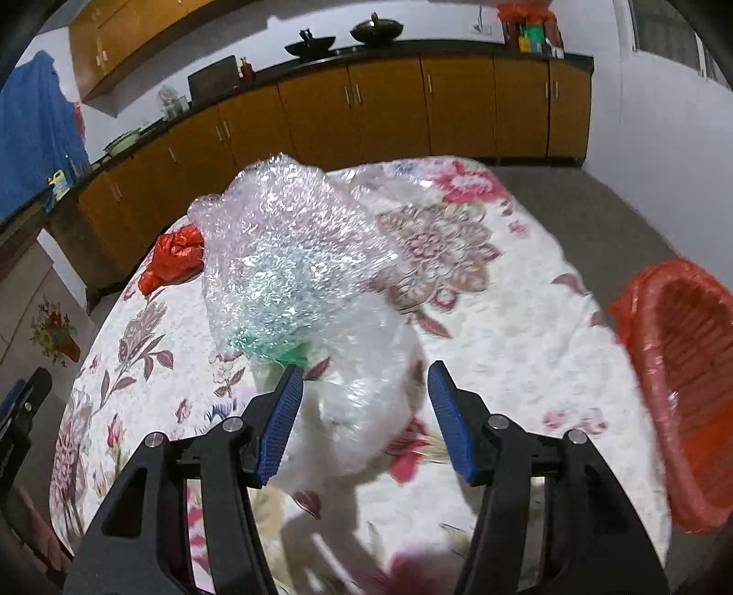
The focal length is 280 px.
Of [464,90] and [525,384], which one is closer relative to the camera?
[525,384]

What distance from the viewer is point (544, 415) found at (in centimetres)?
12.3

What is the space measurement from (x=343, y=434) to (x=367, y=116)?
1566 millimetres

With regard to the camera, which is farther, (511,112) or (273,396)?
(511,112)

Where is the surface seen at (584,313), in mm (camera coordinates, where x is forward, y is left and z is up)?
(158, -156, -11)

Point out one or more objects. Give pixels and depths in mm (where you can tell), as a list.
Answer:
- red-lined bin (642,292)
- bubble wrap (293,246): 173 mm

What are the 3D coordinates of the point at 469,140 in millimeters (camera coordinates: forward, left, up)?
(1379, -597, 909)

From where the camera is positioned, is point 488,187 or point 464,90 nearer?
point 488,187

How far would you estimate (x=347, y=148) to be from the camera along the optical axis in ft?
4.660

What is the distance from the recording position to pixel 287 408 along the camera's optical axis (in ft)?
0.304

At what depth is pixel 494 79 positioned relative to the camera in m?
1.086

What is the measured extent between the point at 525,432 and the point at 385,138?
1607mm

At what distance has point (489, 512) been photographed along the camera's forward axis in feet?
0.139

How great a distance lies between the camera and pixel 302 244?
0.174 m

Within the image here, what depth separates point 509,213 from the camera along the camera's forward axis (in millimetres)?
261

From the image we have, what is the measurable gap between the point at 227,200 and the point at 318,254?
3.96 inches

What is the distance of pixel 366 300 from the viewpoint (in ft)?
0.446
